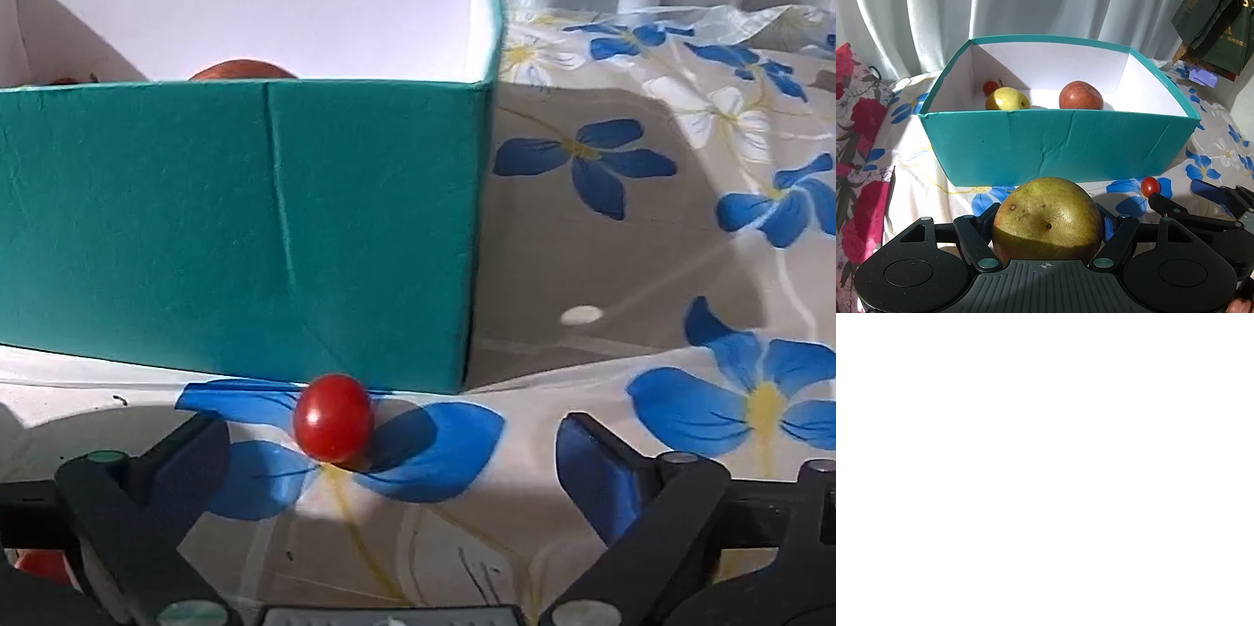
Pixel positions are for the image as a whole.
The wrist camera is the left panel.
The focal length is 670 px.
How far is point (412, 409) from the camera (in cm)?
21.6
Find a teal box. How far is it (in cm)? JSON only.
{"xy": [168, 218], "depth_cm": 18.4}
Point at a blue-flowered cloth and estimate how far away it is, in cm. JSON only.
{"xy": [784, 289], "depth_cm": 25.9}
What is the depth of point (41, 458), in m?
0.197
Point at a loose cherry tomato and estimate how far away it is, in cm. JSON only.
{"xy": [333, 416], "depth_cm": 19.2}
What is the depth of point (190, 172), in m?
0.173
